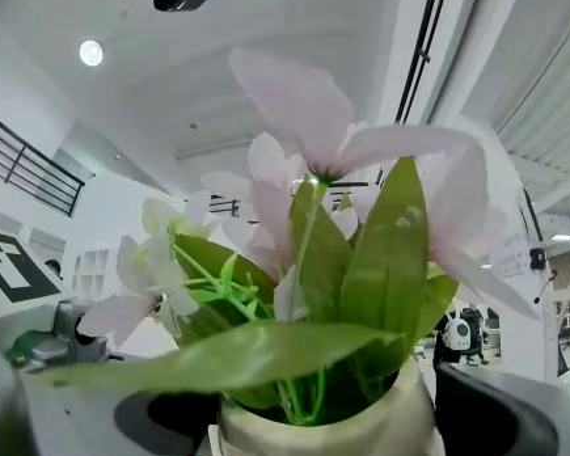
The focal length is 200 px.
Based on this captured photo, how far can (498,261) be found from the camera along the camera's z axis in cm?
63.1

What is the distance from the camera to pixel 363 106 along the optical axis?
3.690 meters

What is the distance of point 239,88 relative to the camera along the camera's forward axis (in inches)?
156.85

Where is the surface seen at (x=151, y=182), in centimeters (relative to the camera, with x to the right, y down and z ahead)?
(-412.6, -147.7, 583.2)

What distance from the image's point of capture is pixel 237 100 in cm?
424.2

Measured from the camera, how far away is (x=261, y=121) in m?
4.802

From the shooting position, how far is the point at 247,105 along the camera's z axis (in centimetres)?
438.6

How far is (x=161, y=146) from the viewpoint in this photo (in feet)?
16.691

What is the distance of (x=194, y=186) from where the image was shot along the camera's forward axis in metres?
6.623

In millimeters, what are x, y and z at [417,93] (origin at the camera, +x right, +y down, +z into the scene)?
(1344, -1554, 1715)

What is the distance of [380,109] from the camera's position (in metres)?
3.112
